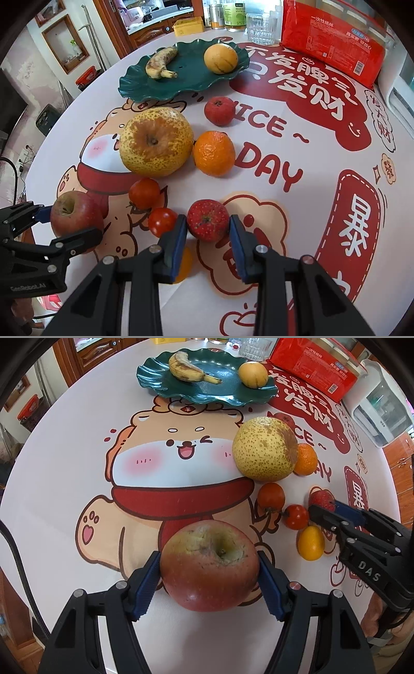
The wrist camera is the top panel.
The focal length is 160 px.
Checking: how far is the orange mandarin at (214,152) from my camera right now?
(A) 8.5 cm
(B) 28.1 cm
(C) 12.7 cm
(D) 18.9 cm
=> C
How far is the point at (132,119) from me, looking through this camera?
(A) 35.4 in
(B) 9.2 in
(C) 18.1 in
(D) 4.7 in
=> D
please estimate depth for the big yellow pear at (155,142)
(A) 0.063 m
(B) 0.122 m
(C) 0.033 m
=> B
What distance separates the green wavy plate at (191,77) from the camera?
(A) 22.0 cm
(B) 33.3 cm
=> A
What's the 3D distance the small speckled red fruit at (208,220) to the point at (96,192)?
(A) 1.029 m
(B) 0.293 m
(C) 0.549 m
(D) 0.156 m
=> D
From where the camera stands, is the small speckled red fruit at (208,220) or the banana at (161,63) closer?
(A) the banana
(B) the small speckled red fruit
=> B
